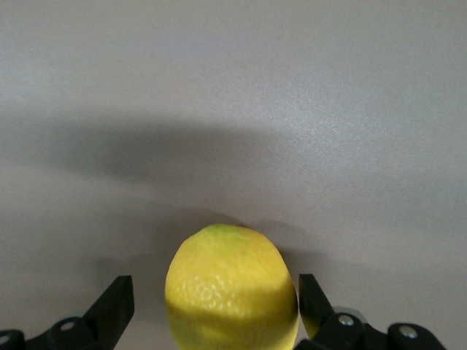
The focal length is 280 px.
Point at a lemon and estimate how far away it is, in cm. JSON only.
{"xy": [230, 295], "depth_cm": 11.6}
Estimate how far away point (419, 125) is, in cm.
15.4
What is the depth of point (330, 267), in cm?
16.2
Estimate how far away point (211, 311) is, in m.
0.115
